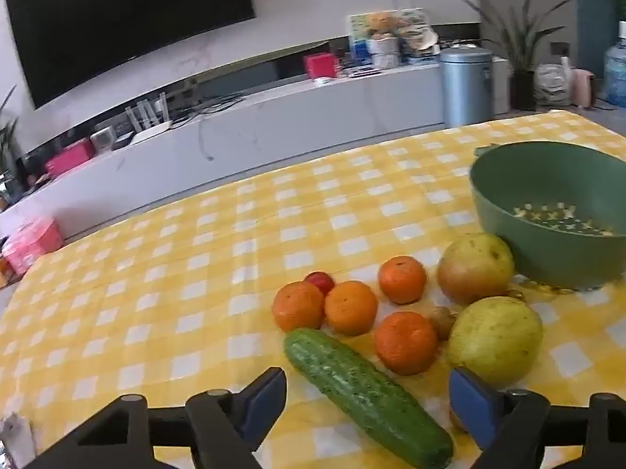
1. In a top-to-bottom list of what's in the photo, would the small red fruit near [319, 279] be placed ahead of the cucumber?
Yes
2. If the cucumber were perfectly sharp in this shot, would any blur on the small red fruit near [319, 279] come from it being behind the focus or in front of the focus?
Behind the focus
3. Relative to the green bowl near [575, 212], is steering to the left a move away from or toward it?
Away from
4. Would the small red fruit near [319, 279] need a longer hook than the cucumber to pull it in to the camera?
Yes
